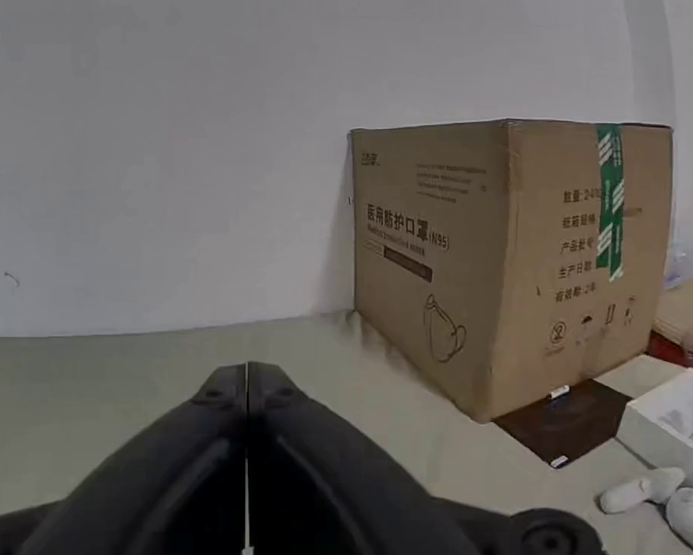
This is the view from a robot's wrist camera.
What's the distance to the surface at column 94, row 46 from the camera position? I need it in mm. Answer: 800mm
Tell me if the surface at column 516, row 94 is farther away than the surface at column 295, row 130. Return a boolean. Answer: true
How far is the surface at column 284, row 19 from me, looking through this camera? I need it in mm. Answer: 955mm
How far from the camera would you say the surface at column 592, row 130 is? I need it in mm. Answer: 657mm
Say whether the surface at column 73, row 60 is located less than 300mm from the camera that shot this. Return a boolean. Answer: false
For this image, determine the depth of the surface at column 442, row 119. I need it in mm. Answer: 1196mm
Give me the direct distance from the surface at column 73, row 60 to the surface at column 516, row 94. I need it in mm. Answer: 1308mm
